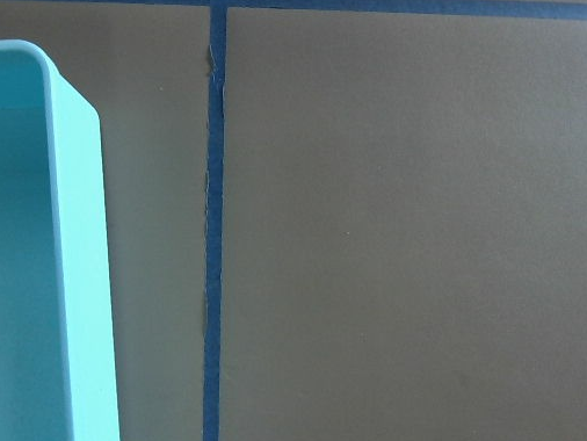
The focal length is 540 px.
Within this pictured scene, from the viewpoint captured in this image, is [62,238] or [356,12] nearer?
[62,238]

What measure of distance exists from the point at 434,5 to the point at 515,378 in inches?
9.83

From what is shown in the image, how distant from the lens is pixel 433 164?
1.140ft

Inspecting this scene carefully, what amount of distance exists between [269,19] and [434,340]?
23.2 centimetres

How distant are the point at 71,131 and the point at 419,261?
8.79 inches

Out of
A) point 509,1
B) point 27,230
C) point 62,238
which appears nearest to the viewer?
point 62,238

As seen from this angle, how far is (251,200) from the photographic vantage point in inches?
13.34

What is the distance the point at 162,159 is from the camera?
0.33 meters

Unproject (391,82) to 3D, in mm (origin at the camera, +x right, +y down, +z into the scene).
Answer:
(62, -88, 341)

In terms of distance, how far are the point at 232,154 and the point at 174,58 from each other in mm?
69

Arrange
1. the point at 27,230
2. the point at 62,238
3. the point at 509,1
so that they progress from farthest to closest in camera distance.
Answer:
the point at 509,1, the point at 27,230, the point at 62,238

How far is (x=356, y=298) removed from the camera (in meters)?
0.35

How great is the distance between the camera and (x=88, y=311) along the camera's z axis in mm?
273

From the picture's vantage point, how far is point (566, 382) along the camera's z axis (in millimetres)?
365

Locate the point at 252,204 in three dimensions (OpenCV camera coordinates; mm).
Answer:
(-26, -10, 339)

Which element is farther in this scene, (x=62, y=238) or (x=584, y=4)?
(x=584, y=4)

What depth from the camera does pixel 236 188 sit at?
337mm

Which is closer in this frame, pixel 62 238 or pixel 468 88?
pixel 62 238

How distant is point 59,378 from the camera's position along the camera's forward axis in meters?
0.33

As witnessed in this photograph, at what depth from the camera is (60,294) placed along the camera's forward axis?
0.23 metres

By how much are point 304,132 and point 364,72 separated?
0.177 feet

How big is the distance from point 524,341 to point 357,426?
0.12 meters

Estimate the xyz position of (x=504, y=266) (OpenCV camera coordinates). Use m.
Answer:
(0.138, 0.030, 0.356)
